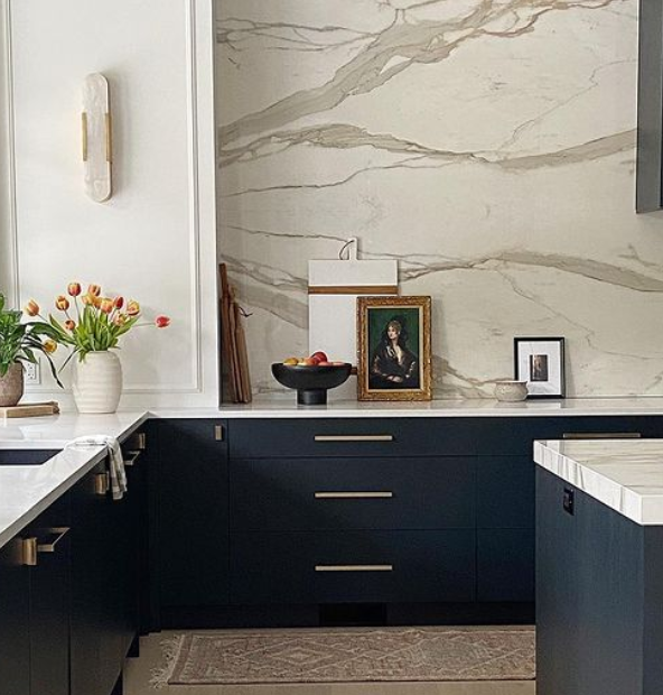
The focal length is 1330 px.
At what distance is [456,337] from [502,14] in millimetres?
1253

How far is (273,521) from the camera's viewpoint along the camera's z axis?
15.3ft

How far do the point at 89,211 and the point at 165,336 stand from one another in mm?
518

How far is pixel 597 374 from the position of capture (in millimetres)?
5200

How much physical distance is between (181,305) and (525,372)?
1.36 meters

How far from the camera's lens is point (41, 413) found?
4397mm

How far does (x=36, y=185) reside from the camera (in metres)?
4.80

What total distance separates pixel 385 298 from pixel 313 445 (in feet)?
2.41

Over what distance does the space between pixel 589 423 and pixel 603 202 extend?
0.98 metres

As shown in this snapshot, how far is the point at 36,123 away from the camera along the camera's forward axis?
15.7ft

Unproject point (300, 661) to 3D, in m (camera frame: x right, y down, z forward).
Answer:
(-0.10, 1.02, 4.33)

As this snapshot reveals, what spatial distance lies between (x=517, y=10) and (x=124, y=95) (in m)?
1.54

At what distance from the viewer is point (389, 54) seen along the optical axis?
5135 millimetres

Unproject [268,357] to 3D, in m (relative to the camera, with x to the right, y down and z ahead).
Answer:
(-0.24, 0.04, 5.18)

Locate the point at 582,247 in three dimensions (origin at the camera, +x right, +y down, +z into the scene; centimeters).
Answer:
(98, -39, 519)

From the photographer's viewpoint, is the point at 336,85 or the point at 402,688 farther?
the point at 336,85

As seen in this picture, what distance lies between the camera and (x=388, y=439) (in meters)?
4.66

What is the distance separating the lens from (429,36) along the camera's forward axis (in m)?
5.13

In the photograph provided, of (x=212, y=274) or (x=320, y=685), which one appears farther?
(x=212, y=274)

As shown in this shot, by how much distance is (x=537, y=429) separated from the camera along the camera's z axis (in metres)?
4.67
